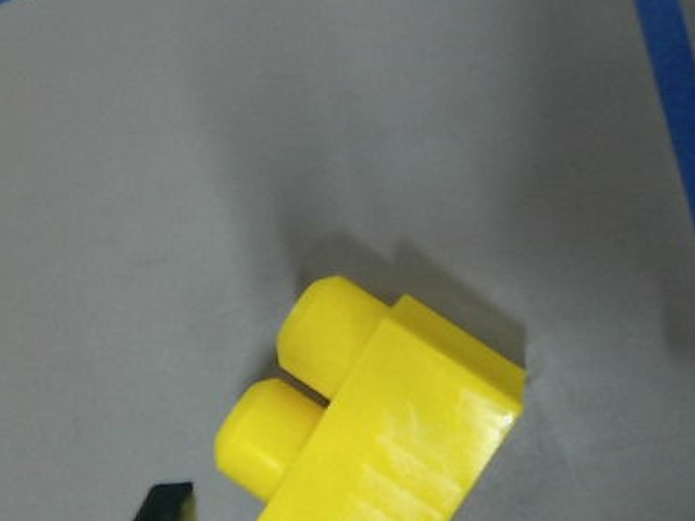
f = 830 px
Query: The yellow two-stud block — left of the gripper or not? (Y/N)
Result: Y.
Query: Robot, how far forward along the gripper's pointing direction is the yellow two-stud block from your fingertips (m)?
Result: 0.02 m.
